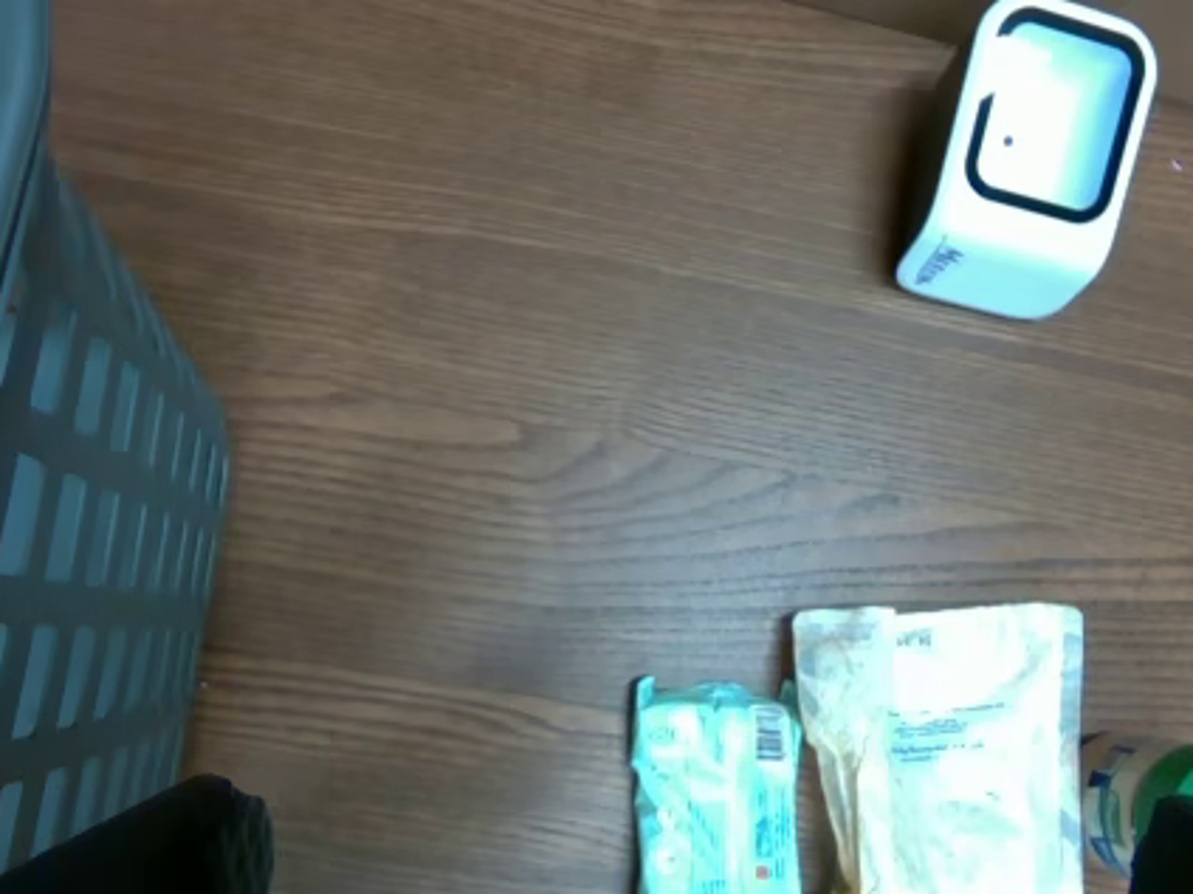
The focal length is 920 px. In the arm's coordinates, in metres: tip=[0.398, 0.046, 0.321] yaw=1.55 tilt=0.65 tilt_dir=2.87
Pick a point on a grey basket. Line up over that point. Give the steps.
Grey basket: pixel (9, 435)
Spot straight below the gripper: (555, 703)
Offset right in the image ≈ -0.121 m
Offset up in the image ≈ 0.061 m
Image right, in the arm's axes = (cos(yaw), sin(yaw)) = (cos(1.55), sin(1.55)) = (0.021, 1.000)
Image up, in the arm's axes = (-sin(yaw), cos(yaw)) = (-1.000, 0.021)
Move = offset right × image right + offset up × image up = -0.121 × (0.021, 1.000) + 0.061 × (-1.000, 0.021) = (-0.064, -0.120) m
Target = tip + move = (0.398, 0.046) + (-0.064, -0.120) = (0.334, -0.074) m
Distance to move = √((-0.064)² + (-0.120)²) = 0.136 m
Lined up before the move (within 0.02 m)? 0.136 ≥ 0.02, so no
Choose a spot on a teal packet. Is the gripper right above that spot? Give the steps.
Teal packet: pixel (720, 737)
Spot straight below the gripper: (555, 703)
Offset right in the image ≈ 0.071 m
Offset up in the image ≈ -0.014 m
Image right, in the arm's axes = (cos(yaw), sin(yaw)) = (cos(1.55), sin(1.55)) = (0.021, 1.000)
Image up, in the arm's axes = (-sin(yaw), cos(yaw)) = (-1.000, 0.021)
Move = offset right × image right + offset up × image up = 0.071 × (0.021, 1.000) + (-0.014) × (-1.000, 0.021) = (0.015, 0.071) m
Target = tip + move = (0.398, 0.046) + (0.015, 0.071) = (0.413, 0.117) m
Distance to move = √(0.015² + 0.071²) = 0.073 m
Lined up (within 0.02 m)? 0.073 ≥ 0.02, so no
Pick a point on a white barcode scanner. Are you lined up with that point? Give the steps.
White barcode scanner: pixel (1044, 94)
Spot straight below the gripper: (555, 703)
Offset right in the image ≈ 0.207 m
Offset up in the image ≈ 0.274 m
Image right, in the arm's axes = (cos(yaw), sin(yaw)) = (cos(1.55), sin(1.55)) = (0.021, 1.000)
Image up, in the arm's axes = (-sin(yaw), cos(yaw)) = (-1.000, 0.021)
Move = offset right × image right + offset up × image up = 0.207 × (0.021, 1.000) + 0.274 × (-1.000, 0.021) = (-0.270, 0.213) m
Target = tip + move = (0.398, 0.046) + (-0.270, 0.213) = (0.128, 0.259) m
Distance to move = √((-0.270)² + 0.213²) = 0.344 m
Lined up (within 0.02 m)? 0.344 ≥ 0.02, so no
